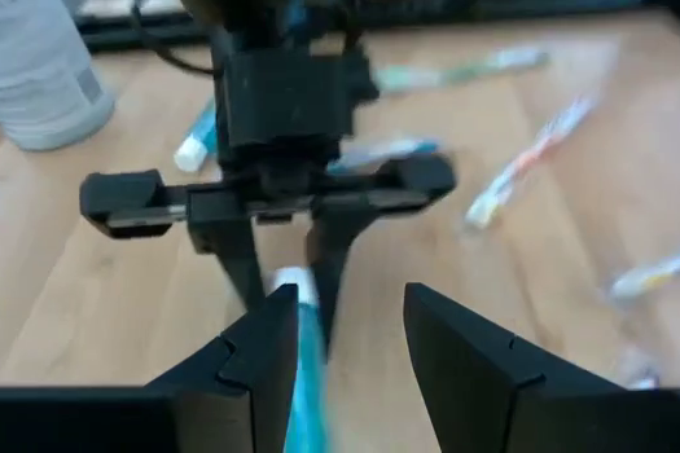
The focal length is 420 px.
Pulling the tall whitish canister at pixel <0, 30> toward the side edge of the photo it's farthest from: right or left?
Right.

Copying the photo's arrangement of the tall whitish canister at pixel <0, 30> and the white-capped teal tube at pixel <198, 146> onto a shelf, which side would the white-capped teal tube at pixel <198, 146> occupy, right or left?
Right.

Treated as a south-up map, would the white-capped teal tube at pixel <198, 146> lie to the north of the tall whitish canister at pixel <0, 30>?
Yes.

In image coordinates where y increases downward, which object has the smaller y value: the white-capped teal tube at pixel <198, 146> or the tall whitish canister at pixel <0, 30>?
The tall whitish canister.

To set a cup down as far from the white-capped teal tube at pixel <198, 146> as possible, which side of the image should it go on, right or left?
Right.

